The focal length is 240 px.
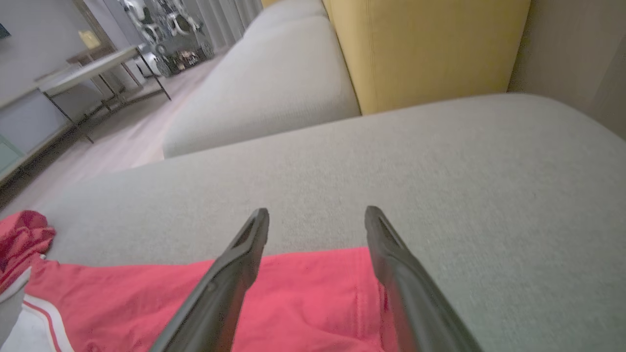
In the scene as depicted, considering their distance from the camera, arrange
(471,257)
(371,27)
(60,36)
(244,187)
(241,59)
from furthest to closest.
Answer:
1. (60,36)
2. (241,59)
3. (371,27)
4. (244,187)
5. (471,257)

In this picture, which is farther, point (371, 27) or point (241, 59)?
point (241, 59)

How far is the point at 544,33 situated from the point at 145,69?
3.910 meters

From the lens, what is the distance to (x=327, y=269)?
0.672 ft

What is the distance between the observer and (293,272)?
21.3 cm

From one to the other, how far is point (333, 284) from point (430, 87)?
18.59 inches

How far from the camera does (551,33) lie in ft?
1.251

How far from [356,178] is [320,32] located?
97.3cm

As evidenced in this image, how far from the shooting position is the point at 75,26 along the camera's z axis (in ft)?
8.034

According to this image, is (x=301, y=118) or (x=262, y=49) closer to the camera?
(x=301, y=118)

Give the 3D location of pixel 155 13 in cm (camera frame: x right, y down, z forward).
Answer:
(-188.2, -217.3, 277.5)

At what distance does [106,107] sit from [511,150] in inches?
133.43

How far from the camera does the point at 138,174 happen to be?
0.478 metres

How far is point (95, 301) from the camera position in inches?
9.13

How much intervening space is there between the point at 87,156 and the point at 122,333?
7.138 ft

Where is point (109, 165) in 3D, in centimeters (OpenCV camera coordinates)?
(-130.7, -19.7, 151.1)

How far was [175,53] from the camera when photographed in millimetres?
2806

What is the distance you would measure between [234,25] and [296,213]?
150.30 inches

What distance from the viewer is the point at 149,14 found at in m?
2.817

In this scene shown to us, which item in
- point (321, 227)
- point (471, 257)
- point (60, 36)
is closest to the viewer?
point (471, 257)

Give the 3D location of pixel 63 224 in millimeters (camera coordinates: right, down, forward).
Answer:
(-453, 52, 420)

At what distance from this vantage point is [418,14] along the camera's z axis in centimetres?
40.2

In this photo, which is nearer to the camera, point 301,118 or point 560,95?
point 560,95
